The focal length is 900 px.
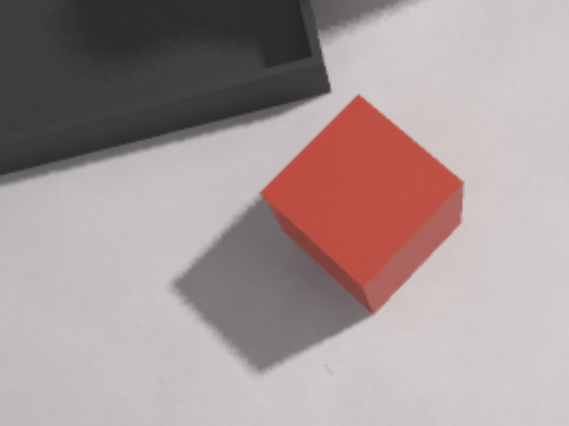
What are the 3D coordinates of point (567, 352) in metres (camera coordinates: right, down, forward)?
(0.064, 0.032, 0.200)

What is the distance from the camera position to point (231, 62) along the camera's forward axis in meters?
0.23

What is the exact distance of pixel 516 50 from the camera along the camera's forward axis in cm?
22.4

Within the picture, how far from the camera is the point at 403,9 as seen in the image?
23.2cm

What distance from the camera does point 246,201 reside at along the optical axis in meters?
0.22

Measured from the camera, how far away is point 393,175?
0.615 feet

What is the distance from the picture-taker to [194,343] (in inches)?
8.47

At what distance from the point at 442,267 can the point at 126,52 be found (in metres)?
0.10

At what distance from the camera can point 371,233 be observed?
0.18 metres

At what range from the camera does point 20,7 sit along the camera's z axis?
0.813ft

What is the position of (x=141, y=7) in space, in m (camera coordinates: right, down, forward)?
(-0.038, -0.055, 0.242)

